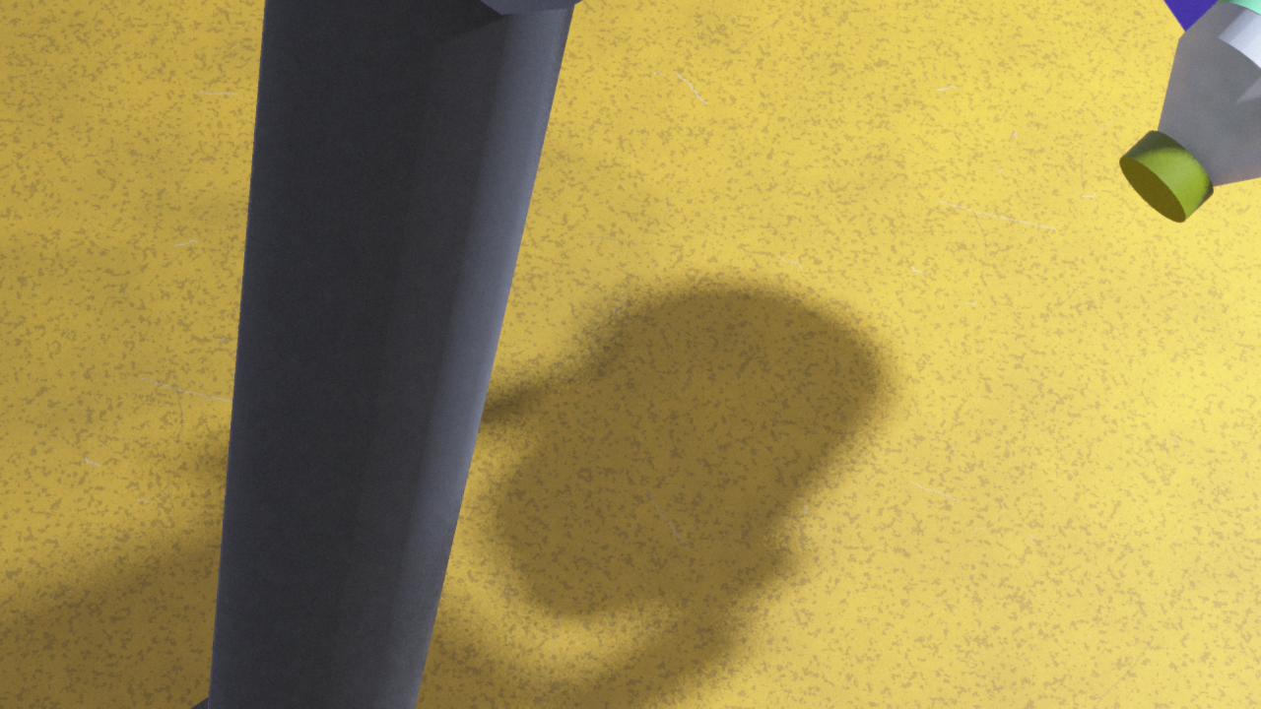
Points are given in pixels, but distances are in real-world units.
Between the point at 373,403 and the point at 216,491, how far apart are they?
44.4cm

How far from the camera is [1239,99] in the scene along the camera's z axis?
679 mm

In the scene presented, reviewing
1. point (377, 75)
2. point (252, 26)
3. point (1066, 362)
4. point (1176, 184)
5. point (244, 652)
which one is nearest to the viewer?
point (377, 75)

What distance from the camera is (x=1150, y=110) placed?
98.7 cm

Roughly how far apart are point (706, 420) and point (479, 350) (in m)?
0.473

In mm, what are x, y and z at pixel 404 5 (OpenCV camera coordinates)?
(-33, -52, 310)

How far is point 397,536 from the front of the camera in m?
0.418

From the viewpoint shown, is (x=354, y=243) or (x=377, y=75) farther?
(x=354, y=243)

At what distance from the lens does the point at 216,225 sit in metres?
0.884

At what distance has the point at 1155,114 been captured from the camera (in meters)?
0.986

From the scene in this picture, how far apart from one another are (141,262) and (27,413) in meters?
0.085

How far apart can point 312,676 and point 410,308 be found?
12.4 cm

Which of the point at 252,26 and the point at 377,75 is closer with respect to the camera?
the point at 377,75

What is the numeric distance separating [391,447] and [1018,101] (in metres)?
0.644

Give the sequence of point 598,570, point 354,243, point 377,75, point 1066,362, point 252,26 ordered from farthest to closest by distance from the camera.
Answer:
1. point 252,26
2. point 1066,362
3. point 598,570
4. point 354,243
5. point 377,75

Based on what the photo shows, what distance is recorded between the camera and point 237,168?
0.904 m

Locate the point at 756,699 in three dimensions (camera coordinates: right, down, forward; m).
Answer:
(0.047, 0.129, 0.782)

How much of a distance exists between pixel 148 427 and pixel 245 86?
185mm

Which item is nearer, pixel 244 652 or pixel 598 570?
pixel 244 652

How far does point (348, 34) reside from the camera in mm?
317

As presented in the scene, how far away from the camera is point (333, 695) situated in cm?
45.9

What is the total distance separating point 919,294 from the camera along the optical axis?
906mm

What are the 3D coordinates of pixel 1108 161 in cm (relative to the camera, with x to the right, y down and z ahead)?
(22.0, -8.9, 96.5)
